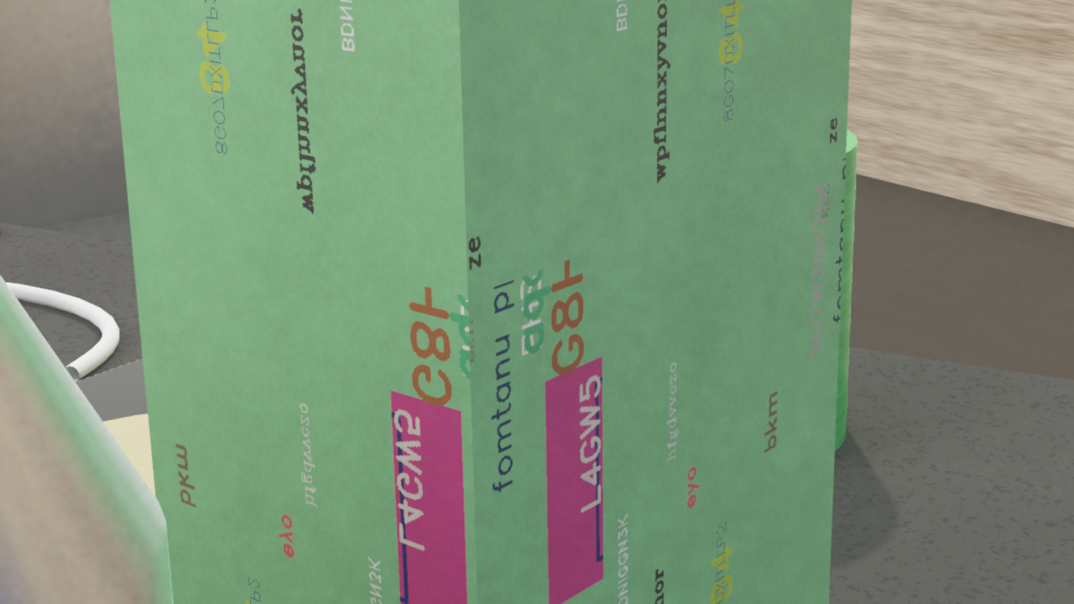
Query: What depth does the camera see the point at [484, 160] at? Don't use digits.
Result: Eight inches
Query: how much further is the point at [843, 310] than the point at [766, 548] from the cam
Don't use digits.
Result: Six inches
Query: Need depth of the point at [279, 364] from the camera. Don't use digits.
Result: Nine inches
